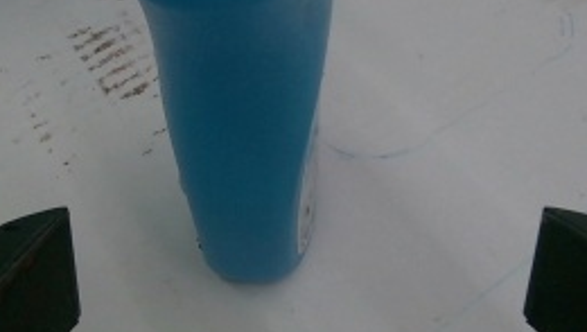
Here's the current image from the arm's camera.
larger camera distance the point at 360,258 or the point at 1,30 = point at 1,30
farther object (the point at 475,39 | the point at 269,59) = point at 475,39
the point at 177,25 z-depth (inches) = 4
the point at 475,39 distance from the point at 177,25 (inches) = 9
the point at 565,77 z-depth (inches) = 11
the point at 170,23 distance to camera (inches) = 4
